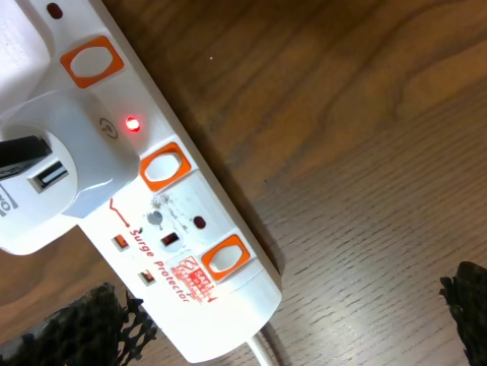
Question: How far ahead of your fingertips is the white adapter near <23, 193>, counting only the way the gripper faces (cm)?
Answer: 3.2 cm

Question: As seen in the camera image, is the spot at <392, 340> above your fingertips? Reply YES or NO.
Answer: NO

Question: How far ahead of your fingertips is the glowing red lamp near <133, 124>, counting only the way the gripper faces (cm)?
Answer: 7.0 cm

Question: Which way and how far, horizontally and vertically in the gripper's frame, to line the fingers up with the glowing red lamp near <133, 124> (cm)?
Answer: left 6.3 cm, up 3.4 cm

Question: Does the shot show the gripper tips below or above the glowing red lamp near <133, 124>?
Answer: below

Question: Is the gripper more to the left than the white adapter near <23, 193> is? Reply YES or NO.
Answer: NO

